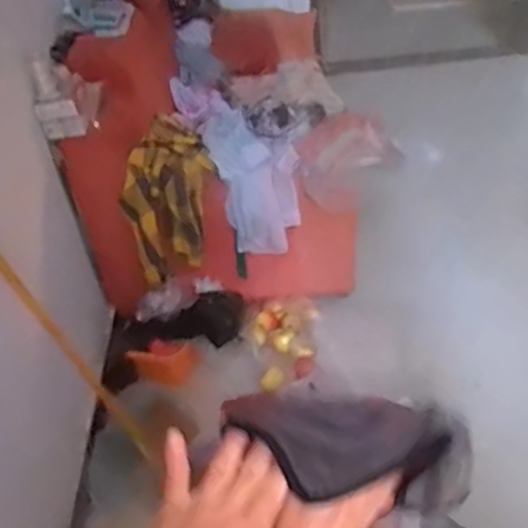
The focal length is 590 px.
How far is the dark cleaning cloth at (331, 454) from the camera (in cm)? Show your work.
Edge pixels: (221, 428), (471, 457)
True size ~ 18.0 cm
Size in pixels = sqrt((471 - 221)**2 + (457 - 428)**2) = 252 px
Distance = focal length * true size / size in pixels = 590 * 18.0 / 252 = 42.1 cm
